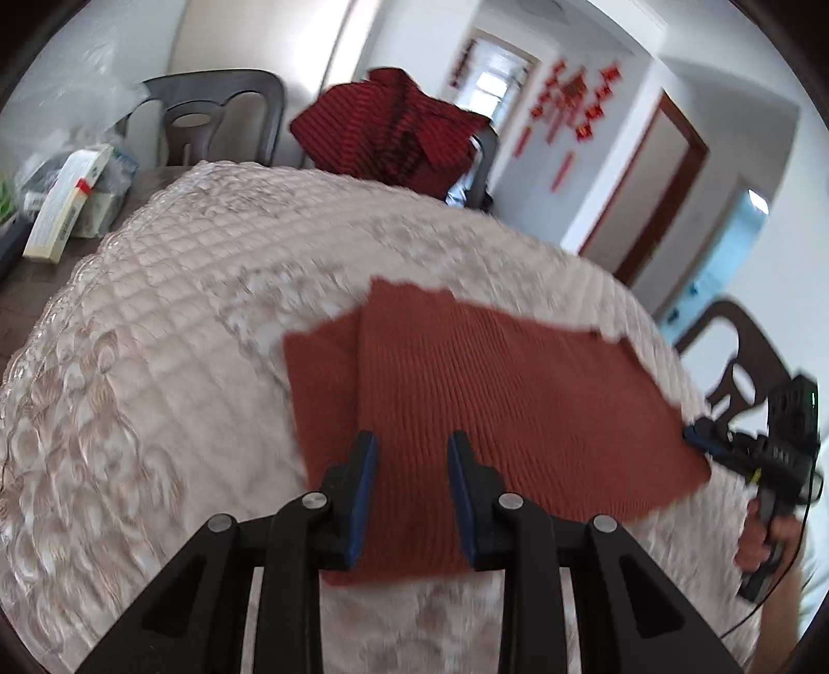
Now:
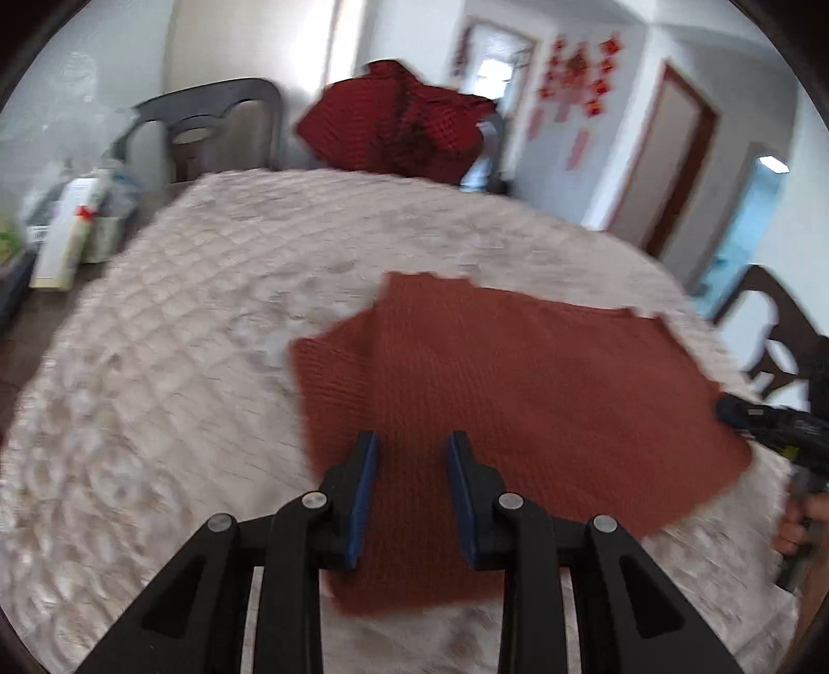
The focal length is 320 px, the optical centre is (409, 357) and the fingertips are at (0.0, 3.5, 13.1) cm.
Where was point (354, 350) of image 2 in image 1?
[342, 348]
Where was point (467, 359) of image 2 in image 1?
[443, 365]
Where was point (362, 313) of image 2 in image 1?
[349, 314]
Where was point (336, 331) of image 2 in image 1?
[324, 329]
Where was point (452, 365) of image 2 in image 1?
[434, 372]
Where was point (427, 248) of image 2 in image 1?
[410, 258]
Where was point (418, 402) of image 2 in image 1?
[404, 403]
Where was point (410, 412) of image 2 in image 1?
[397, 413]
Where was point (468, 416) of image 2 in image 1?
[450, 420]
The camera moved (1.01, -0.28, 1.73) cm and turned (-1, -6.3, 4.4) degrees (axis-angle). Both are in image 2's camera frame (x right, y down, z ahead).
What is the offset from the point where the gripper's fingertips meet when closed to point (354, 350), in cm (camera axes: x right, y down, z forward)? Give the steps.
Match in image 1: (342, 348)
Lens distortion: small
Corrected for the turn = (342, 348) rotated by (1, 6.3, -4.4) degrees = (377, 346)
Shift in x = 377 - 354 = 23 px
Pixels from centre = 377 - 409 = -32 px
Depth = (focal length * move right - pixels from centre * move ahead) / shift = (320 * 1.01 - (-32) * 1.73) / 23 = (323.2 - (-55.36)) / 23 = 378.56 / 23 = 16.5 cm
Right of the camera = (x - centre x) * depth / focal length = (354 - 409) * 16.5 / 320 = -2.8 cm
Down from the camera = (y - centre y) * depth / focal length = (350 - 357) * 16.5 / 320 = -0.4 cm
Offset = (right, down, depth) - fingertips = (-2.8, -0.4, 16.5) - (0.0, 3.5, 13.1) = (-2.8, -3.9, 3.4) cm
If I closed now, would that point be between the fingertips? no
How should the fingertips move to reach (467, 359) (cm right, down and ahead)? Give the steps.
Match in image 1: (443, 365)
Lens distortion: small
Corrected for the turn = (443, 365) rotated by (1, 6.3, -4.4) degrees = (479, 355)
Shift in x = 479 - 467 = 12 px
Pixels from centre = 479 - 409 = 70 px
Depth = (focal length * move right - pixels from centre * move ahead) / shift = (320 * 1.01 - 70 * 1.73) / 12 = (323.2 - 121.1) / 12 = 202.1 / 12 = 16.8 cm
Right of the camera = (x - centre x) * depth / focal length = (467 - 409) * 16.8 / 320 = 3.0 cm
Down from the camera = (y - centre y) * depth / focal length = (359 - 357) * 16.8 / 320 = 0.1 cm
Offset = (right, down, depth) - fingertips = (3.0, 0.1, 16.8) - (0.0, 3.5, 13.1) = (3.0, -3.4, 3.7) cm
If I closed now, would that point be between the fingertips? no
